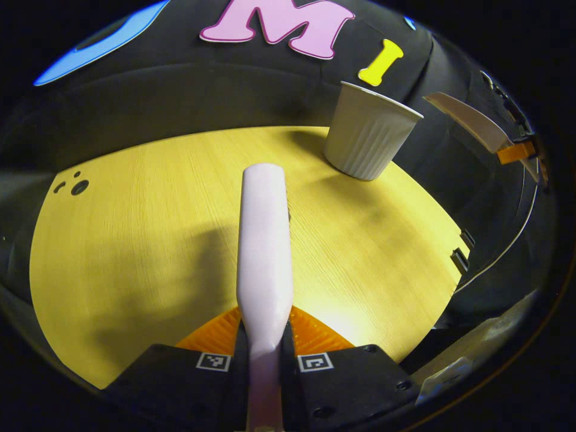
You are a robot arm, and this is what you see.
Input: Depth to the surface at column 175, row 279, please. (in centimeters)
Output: approximately 17.8 cm
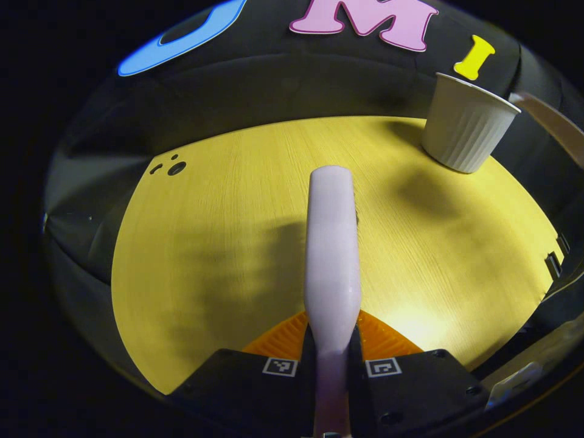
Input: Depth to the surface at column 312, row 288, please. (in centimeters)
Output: approximately 10.7 cm
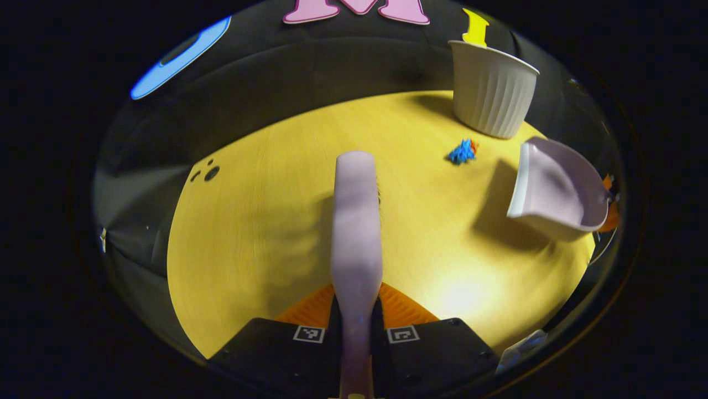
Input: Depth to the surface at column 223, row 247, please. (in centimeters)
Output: approximately 21.8 cm
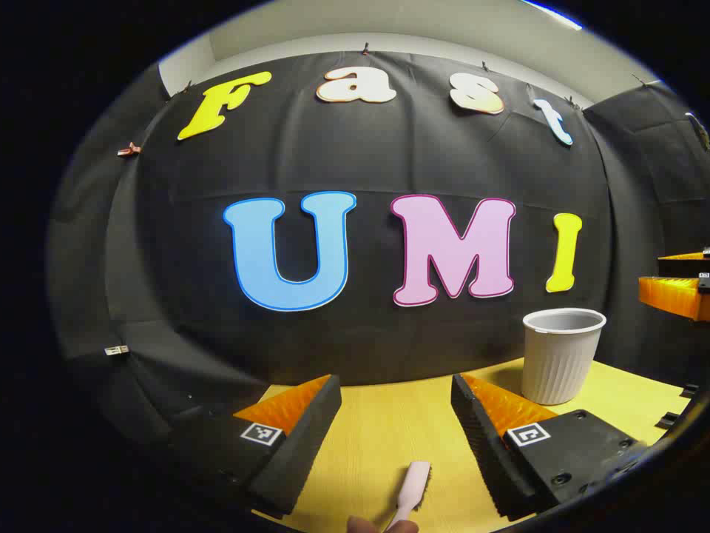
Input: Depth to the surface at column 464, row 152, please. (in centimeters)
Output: approximately 47.7 cm
